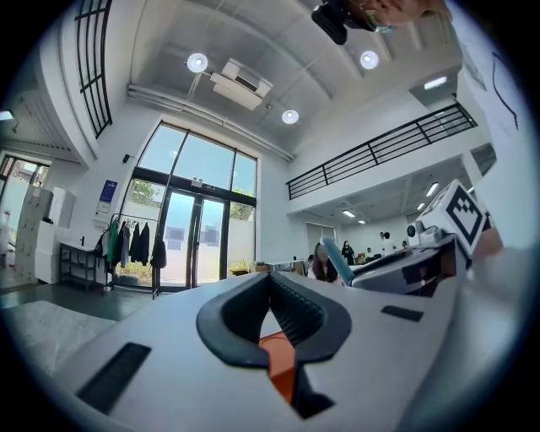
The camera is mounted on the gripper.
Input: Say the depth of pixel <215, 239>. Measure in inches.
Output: about 121.4 inches
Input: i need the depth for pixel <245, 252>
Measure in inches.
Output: about 135.5 inches
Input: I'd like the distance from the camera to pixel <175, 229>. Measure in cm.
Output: about 252.2 centimetres
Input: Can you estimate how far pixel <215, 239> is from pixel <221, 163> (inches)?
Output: about 90.4 inches
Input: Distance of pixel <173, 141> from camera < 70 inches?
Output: no
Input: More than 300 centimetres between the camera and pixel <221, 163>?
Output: yes
